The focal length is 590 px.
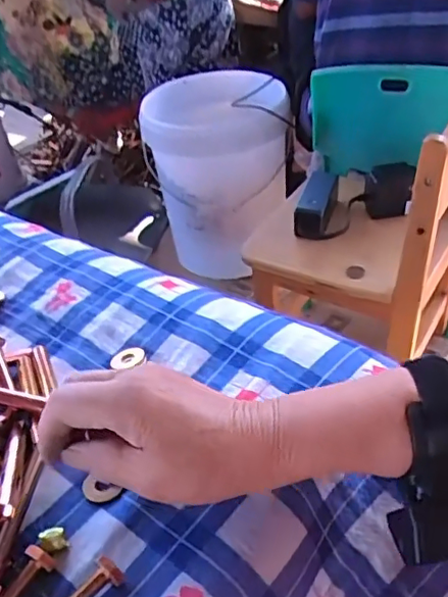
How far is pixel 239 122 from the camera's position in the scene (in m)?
1.112

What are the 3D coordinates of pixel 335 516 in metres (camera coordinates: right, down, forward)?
(0.067, 0.132, 0.346)

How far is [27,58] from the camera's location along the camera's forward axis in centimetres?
140.4

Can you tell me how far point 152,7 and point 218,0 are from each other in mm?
171

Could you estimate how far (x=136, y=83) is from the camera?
1491 millimetres

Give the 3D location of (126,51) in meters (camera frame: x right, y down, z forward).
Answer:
(-0.235, -0.593, 1.463)

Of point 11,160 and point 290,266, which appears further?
point 11,160

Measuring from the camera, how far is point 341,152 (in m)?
1.087

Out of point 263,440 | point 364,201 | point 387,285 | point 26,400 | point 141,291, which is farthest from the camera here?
point 364,201

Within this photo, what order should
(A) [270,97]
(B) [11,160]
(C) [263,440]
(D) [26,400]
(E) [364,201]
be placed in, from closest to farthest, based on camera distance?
1. (C) [263,440]
2. (D) [26,400]
3. (E) [364,201]
4. (A) [270,97]
5. (B) [11,160]

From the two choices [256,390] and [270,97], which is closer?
[256,390]

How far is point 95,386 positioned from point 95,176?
128.4cm

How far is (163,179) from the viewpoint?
3.944 feet

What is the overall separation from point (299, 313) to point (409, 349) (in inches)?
12.03

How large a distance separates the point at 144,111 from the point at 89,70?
1.097 feet

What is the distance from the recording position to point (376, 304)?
0.857m

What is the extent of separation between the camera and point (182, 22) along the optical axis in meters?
1.495

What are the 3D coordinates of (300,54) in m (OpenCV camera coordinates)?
(0.156, -0.493, 1.222)

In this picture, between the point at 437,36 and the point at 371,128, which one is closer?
the point at 437,36

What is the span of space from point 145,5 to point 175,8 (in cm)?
7.8

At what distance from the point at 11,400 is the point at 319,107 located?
32.62 inches

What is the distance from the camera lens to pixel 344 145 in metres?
1.075

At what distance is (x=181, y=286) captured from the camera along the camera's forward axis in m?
0.488
